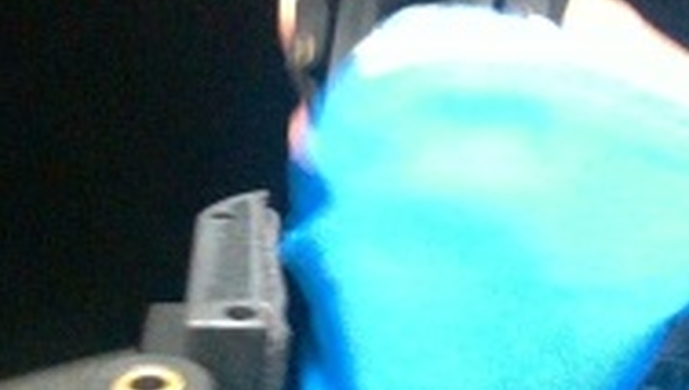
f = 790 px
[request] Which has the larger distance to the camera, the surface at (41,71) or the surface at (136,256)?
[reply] The surface at (136,256).
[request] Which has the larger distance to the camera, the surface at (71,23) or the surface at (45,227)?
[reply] The surface at (45,227).
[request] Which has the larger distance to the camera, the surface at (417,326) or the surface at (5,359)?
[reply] The surface at (5,359).
